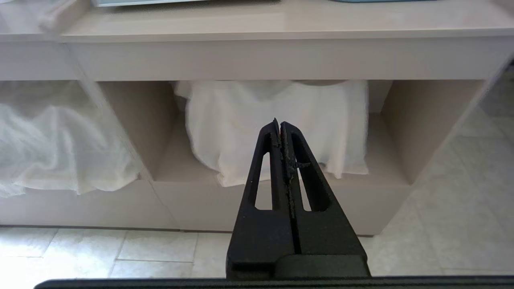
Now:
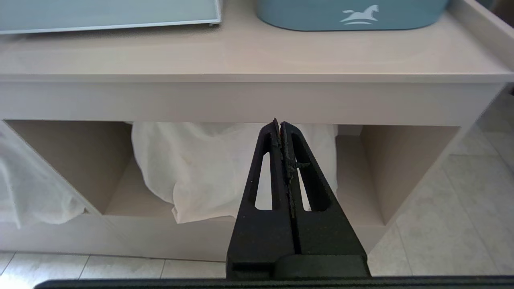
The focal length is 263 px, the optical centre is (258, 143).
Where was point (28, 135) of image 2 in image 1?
[112, 96]
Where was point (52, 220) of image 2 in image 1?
[107, 187]
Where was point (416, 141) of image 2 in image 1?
[441, 103]
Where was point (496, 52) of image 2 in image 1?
out of view
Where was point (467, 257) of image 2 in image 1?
[480, 226]
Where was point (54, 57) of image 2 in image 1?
[151, 22]
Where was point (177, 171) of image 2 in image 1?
[225, 138]
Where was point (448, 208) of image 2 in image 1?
[460, 183]
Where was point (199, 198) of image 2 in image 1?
[242, 163]
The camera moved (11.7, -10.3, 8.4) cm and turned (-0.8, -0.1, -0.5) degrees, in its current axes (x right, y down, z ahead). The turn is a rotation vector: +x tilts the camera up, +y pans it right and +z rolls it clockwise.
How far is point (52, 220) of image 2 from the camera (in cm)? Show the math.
Same point in image 1: (107, 187)
Lens distortion: small
Without the rotation = (107, 187) rotated by (0.8, 0.1, 0.5) degrees = (108, 182)
Shift in x = 108 - 52 = 56 px
Pixels from centre = 108 - 258 = -150 px
Depth = (focal length × move right - pixels from centre × move ahead) / shift = (263 × 11.7 - (-150) × 8.4) / 56 = (3077.1 - (-1260)) / 56 = 4337.1 / 56 = 77.4 cm
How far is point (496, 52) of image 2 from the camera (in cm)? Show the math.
Same point in image 1: out of view, so can't triangulate
Estimated depth ≈ 36.3 cm
